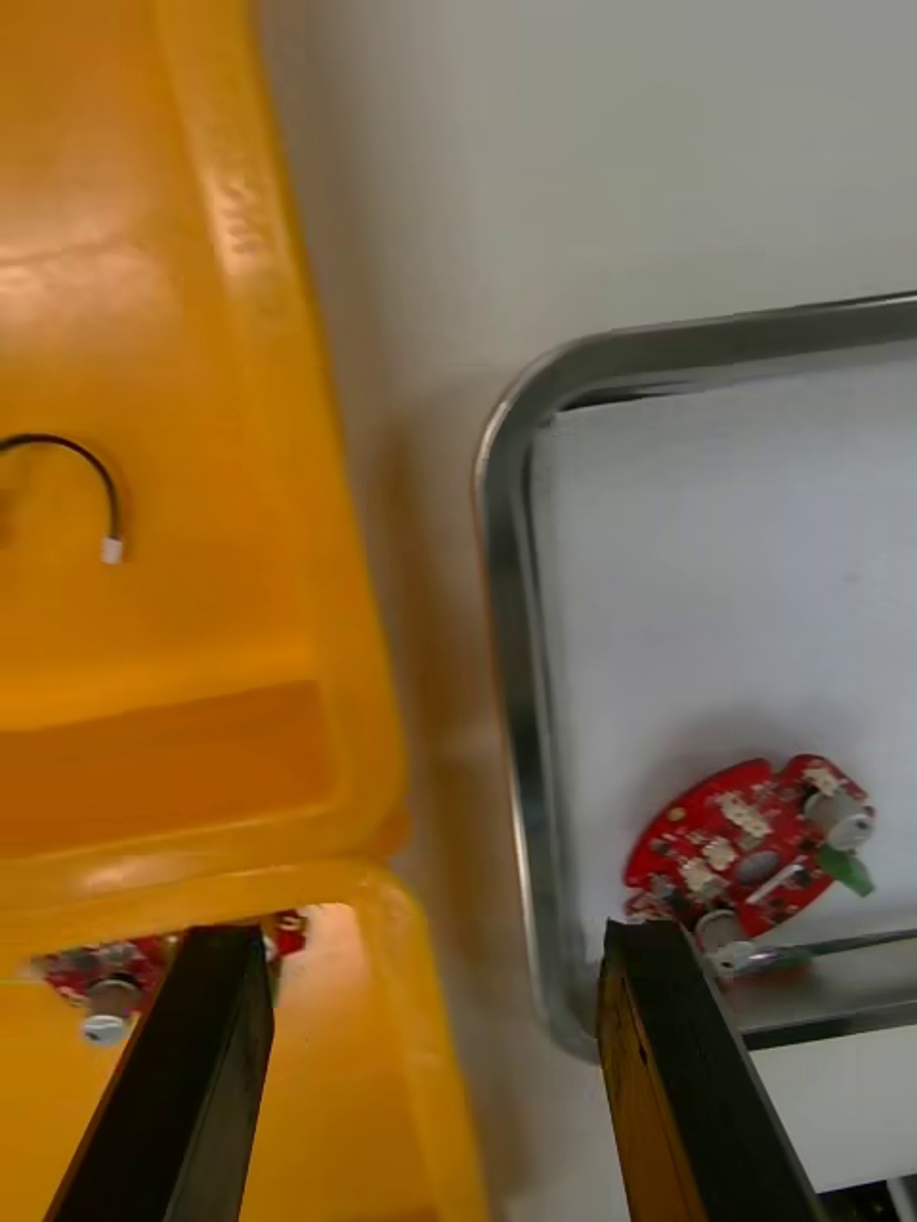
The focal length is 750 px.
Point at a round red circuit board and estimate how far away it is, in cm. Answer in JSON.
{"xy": [753, 842], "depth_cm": 26.0}
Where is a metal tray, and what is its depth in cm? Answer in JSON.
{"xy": [820, 350], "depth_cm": 19.5}
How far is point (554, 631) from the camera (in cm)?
24.2
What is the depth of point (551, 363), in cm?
19.1
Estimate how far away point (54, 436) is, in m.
0.215
